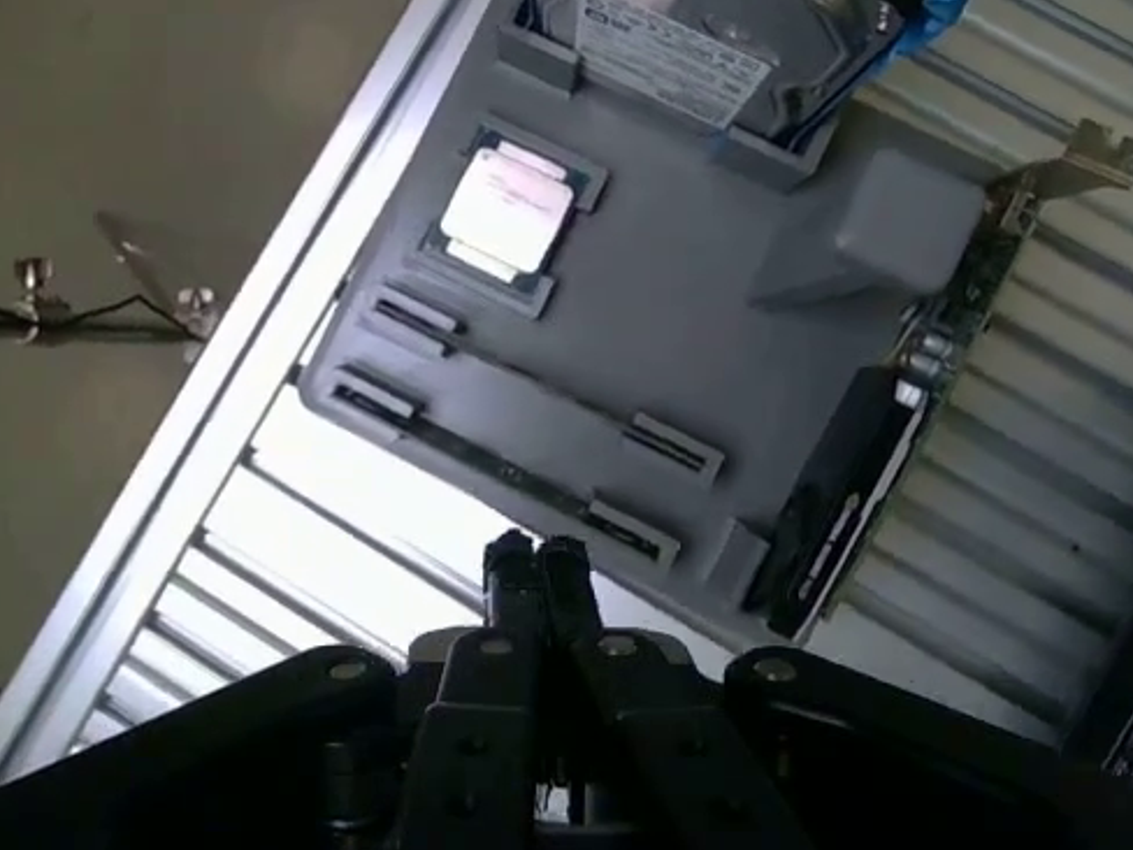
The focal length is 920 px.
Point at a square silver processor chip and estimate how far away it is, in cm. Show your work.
Location: (502, 219)
Edges: (478, 270), (535, 155)
Apparent size = sqrt((535 - 478)^2 + (270 - 155)^2) = 128 px
True size: about 4.9 cm
Distance = focal length * true size / apparent size = 920 * 4.9 / 128 = 35.2 cm
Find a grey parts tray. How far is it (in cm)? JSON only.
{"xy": [611, 393], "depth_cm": 35.4}
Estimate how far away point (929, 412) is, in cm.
27.4
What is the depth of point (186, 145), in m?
1.282
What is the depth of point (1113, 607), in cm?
34.0
